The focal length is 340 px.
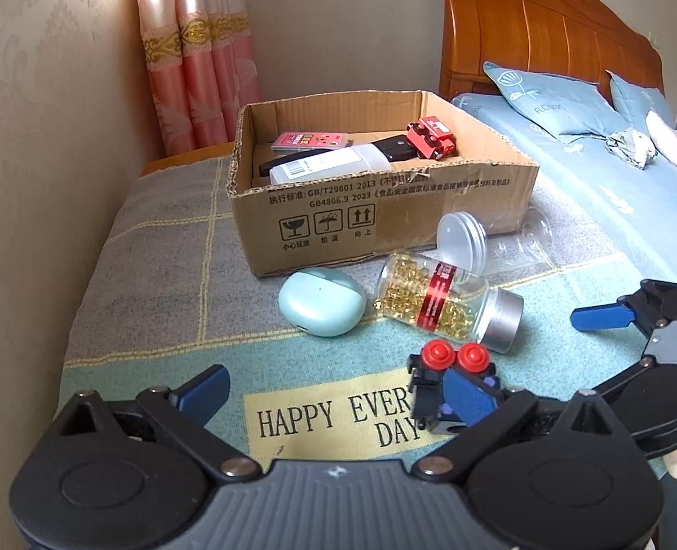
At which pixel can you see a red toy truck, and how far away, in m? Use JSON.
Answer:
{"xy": [430, 137], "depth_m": 0.339}

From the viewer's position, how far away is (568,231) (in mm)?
299

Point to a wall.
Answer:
(48, 166)

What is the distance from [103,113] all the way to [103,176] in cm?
9.8

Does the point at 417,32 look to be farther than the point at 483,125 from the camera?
Yes

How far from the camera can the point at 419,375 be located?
16.1 cm

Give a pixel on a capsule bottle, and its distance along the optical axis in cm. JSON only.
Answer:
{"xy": [448, 301], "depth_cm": 18.9}

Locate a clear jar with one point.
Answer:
(470, 243)

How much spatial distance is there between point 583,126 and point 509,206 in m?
1.01

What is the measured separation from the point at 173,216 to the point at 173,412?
0.953 feet

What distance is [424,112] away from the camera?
16.64 inches

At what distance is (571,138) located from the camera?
0.80m

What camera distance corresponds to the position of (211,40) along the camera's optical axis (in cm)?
48.6

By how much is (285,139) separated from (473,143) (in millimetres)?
225

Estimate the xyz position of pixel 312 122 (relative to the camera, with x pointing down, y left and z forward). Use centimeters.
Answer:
(-20.2, 3.4, 41.2)

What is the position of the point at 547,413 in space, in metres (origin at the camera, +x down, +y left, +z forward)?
(0.040, -0.061, 0.078)

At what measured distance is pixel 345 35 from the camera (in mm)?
1004

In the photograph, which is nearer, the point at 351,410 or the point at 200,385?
the point at 200,385

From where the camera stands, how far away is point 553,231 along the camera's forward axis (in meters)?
0.30

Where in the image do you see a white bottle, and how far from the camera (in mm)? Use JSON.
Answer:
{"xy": [327, 166], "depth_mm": 228}

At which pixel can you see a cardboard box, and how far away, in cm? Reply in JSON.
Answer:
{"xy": [385, 203], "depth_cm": 23.3}

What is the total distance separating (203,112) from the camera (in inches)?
20.14

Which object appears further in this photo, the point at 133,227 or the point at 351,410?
the point at 133,227
